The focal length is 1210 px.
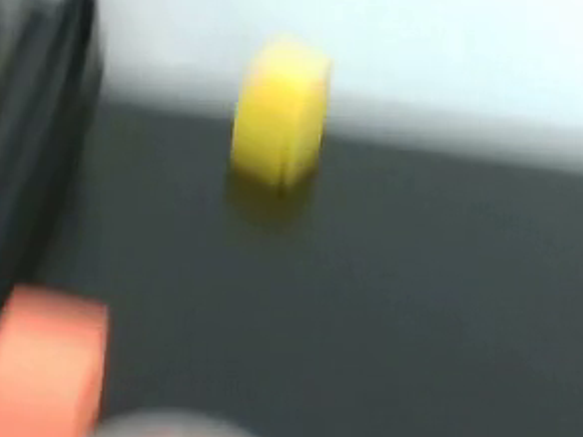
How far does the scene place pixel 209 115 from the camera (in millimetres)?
662

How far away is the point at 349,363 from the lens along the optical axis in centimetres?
52.5

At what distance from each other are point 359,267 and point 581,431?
0.128m

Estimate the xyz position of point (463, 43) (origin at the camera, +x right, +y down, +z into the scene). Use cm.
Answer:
(9.7, -9.8, 67.4)

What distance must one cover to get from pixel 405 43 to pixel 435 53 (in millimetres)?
18

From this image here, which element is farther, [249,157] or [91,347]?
[249,157]

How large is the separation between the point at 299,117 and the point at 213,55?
0.094 meters

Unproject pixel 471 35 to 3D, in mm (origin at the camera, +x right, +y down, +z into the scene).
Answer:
(101, -102, 671)

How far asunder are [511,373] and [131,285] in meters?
0.172

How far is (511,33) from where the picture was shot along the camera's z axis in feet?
2.199

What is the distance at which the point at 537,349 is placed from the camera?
554 mm

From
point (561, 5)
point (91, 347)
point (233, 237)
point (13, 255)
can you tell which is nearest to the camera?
point (91, 347)

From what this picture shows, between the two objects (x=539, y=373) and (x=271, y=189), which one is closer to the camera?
(x=539, y=373)

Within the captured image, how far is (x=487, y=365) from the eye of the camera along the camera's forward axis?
539 mm

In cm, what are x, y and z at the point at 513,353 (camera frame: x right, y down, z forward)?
(10.0, 6.1, 55.0)

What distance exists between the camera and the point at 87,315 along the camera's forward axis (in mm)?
518

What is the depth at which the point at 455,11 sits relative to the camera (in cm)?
66.4

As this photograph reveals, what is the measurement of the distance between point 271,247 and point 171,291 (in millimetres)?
60

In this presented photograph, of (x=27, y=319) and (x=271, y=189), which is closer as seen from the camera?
(x=27, y=319)

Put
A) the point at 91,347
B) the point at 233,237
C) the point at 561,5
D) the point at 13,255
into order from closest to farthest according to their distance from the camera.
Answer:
the point at 91,347 → the point at 13,255 → the point at 233,237 → the point at 561,5

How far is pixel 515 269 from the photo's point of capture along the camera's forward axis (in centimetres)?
59.9

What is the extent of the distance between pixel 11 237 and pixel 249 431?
5.00 inches

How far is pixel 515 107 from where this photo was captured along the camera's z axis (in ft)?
2.279
